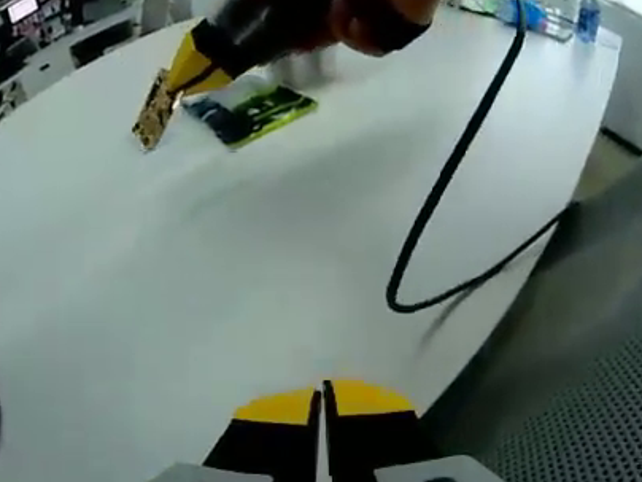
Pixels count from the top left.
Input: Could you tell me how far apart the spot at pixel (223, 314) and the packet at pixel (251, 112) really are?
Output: 9.6 in
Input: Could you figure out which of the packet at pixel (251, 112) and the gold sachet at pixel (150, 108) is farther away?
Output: the packet
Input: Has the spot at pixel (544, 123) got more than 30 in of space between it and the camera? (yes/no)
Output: no
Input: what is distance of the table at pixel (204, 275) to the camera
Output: 8.7 in
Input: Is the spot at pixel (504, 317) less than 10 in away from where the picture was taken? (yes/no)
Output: yes
